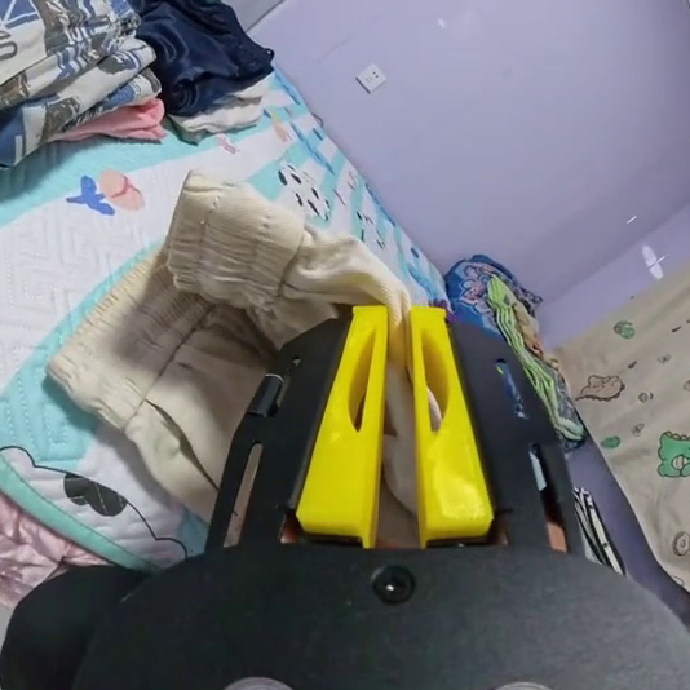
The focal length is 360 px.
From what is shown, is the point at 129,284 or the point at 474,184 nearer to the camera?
the point at 129,284

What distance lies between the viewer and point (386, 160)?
1537mm

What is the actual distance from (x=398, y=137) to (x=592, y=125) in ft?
3.418

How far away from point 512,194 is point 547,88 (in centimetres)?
57.7

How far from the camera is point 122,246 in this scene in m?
0.273

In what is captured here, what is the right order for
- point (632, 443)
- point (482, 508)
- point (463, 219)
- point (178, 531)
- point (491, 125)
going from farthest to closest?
point (463, 219) → point (491, 125) → point (632, 443) → point (178, 531) → point (482, 508)

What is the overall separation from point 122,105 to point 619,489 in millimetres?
1709

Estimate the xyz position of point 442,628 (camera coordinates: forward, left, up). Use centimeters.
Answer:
(4.3, -1.2, -4.2)

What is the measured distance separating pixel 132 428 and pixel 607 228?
7.594 feet

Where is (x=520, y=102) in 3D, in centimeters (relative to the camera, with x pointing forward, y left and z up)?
(132.3, -80.0, 113.9)

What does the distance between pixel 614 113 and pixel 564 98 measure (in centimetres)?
33.0

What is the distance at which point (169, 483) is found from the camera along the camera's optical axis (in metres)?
0.212

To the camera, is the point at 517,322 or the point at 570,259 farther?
the point at 570,259

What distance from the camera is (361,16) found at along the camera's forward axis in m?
1.148

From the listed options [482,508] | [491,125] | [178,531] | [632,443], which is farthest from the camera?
[491,125]

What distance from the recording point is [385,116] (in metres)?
1.417

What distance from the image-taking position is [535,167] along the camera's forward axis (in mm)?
1508

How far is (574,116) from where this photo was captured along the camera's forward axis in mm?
1327

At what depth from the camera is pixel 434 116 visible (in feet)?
4.608

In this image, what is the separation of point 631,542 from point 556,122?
74.99 inches

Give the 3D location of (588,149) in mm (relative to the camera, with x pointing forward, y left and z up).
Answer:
(1415, -1248, 1006)

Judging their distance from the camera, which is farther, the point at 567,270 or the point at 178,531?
the point at 567,270

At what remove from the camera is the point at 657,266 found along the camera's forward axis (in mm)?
1499
